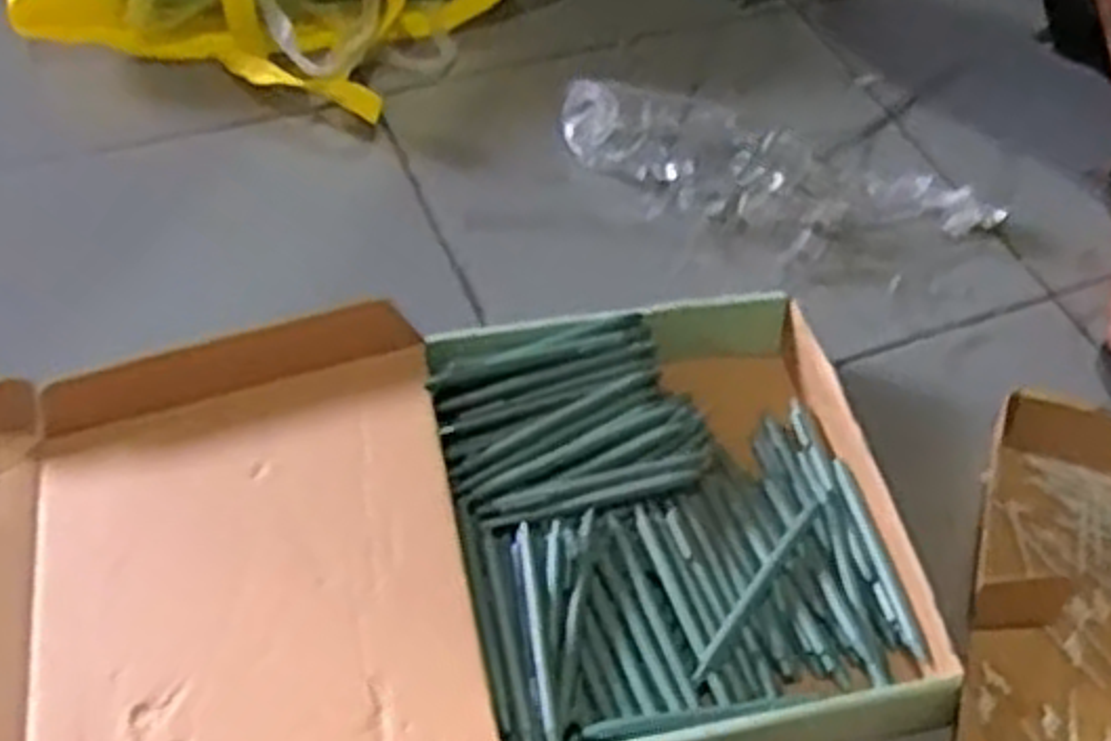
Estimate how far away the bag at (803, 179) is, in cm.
104.5
